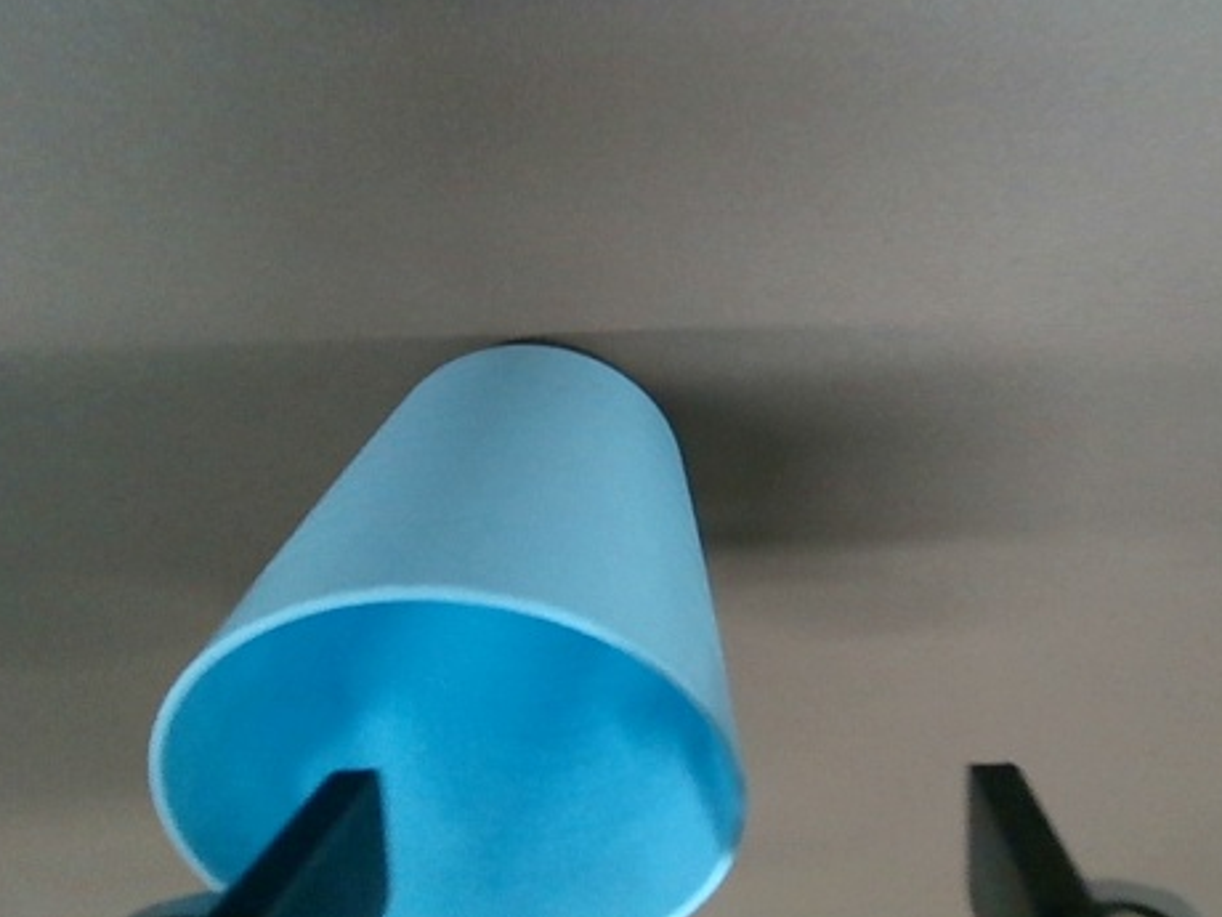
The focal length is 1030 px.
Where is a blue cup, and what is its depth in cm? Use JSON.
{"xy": [532, 761], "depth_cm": 18.0}
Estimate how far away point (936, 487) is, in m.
0.21
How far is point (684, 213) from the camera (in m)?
0.18
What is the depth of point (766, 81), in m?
0.17
